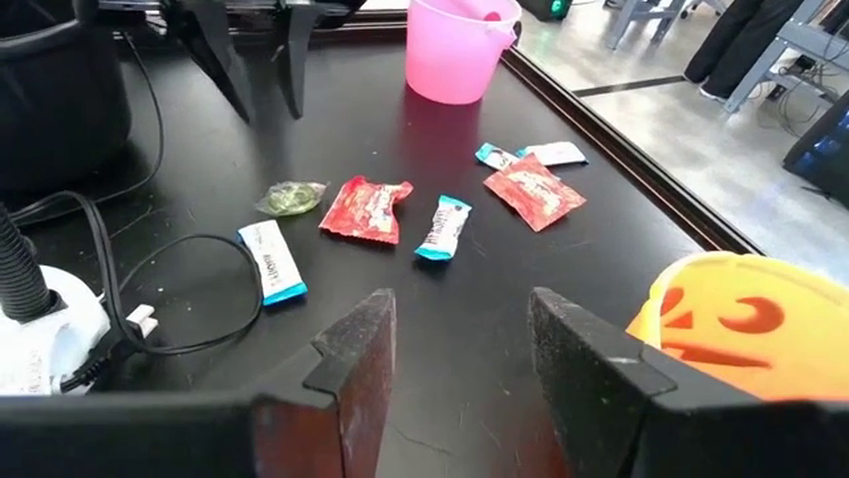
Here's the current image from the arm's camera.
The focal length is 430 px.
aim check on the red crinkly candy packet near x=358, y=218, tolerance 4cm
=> no
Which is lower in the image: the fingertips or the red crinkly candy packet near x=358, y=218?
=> the fingertips
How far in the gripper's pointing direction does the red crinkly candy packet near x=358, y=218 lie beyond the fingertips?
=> approx. 27.8cm
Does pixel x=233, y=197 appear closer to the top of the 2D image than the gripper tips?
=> yes
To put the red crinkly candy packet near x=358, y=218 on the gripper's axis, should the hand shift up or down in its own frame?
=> down
